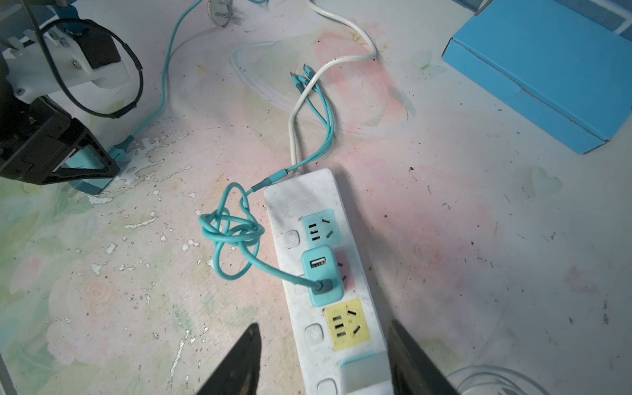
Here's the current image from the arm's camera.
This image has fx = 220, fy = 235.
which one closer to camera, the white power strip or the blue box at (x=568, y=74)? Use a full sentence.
Of the two, the white power strip and the blue box at (x=568, y=74), the one nearest the camera is the white power strip.
